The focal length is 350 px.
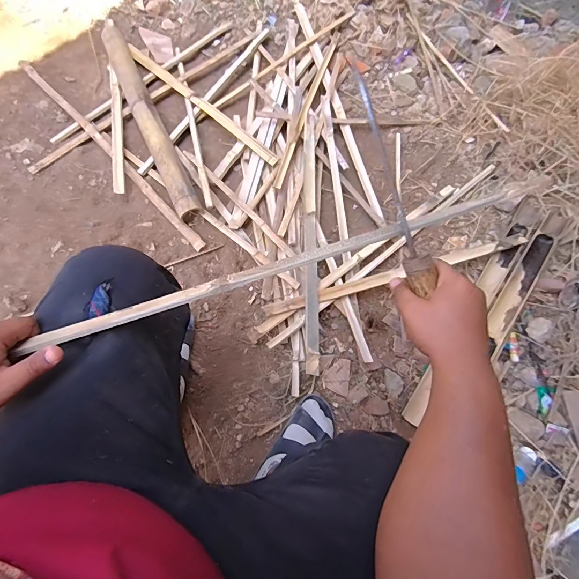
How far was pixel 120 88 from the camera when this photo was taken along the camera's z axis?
42.02 inches

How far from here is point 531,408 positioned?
0.870m

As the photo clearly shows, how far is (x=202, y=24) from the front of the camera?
1267 mm

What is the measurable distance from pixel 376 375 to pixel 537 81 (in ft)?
3.560

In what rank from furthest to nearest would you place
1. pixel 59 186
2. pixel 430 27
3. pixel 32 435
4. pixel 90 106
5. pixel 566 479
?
pixel 430 27, pixel 90 106, pixel 59 186, pixel 566 479, pixel 32 435

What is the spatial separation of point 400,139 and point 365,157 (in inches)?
5.29

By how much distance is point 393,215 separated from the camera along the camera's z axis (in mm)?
1073

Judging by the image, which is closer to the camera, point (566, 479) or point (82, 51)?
point (566, 479)

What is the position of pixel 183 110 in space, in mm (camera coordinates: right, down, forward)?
(-345, -578, 1109)

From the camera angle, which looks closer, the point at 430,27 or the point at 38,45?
the point at 38,45

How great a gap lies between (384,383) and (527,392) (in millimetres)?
346

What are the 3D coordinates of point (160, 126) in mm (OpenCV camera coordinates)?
(-371, -462, 972)

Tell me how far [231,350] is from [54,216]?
59.5 centimetres

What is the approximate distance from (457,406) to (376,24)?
146.1 cm

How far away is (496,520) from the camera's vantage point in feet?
0.908

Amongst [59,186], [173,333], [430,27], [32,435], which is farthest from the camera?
[430,27]

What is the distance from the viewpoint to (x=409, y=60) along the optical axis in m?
1.284

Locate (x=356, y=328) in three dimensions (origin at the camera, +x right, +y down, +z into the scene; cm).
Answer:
(15.7, 9.4, 86.3)

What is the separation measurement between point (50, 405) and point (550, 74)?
1.590 m

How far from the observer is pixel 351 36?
128.1 centimetres

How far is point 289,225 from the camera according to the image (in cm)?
92.9

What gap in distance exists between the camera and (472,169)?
45.82 inches

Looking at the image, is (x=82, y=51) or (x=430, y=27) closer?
(x=82, y=51)
